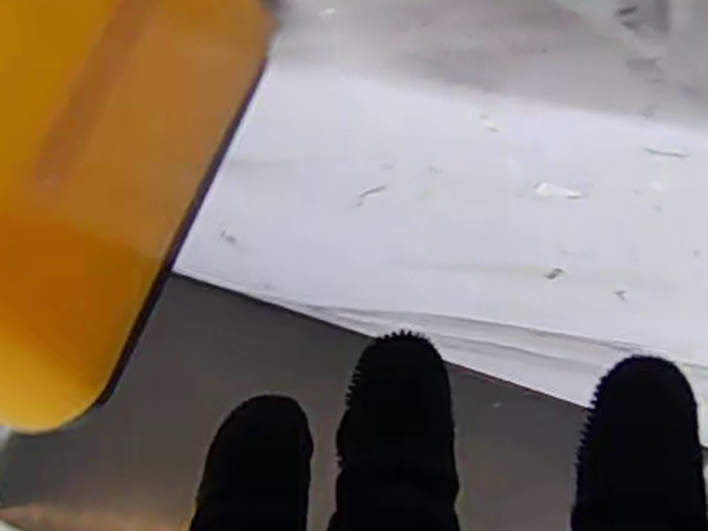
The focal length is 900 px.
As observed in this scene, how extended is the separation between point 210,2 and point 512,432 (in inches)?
14.90

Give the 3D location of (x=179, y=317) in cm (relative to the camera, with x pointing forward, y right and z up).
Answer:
(57.7, -11.3, -3.4)

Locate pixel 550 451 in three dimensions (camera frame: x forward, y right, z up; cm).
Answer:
(50.0, 10.9, -10.4)

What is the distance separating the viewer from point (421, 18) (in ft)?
0.656

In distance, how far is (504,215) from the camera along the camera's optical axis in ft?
0.933

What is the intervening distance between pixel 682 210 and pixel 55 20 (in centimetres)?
16.4

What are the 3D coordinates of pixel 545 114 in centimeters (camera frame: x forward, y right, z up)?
(21.8, 4.6, 3.6)

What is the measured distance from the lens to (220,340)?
56.5cm

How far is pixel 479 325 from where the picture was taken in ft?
1.376

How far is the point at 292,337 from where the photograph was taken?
21.96 inches

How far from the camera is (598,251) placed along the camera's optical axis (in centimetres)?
28.4

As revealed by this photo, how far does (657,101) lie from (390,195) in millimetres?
122

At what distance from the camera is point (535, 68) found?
201 mm

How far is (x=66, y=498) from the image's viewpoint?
1.749 ft

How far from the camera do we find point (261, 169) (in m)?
0.330
